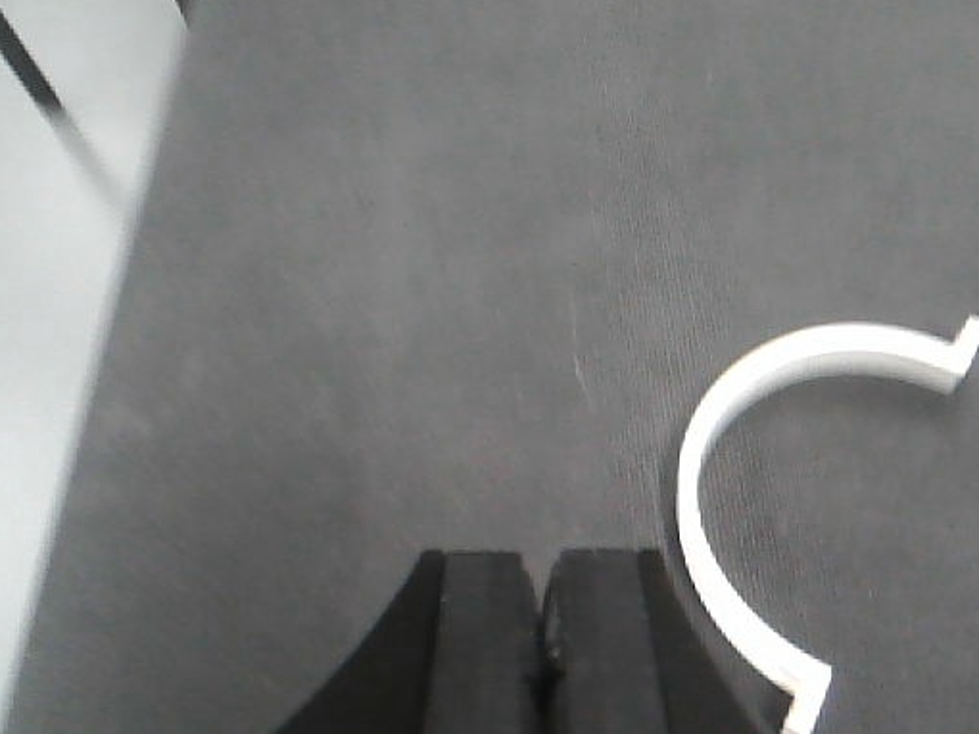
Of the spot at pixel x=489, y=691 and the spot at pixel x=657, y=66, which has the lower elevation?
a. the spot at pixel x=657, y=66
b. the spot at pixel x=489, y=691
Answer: a.
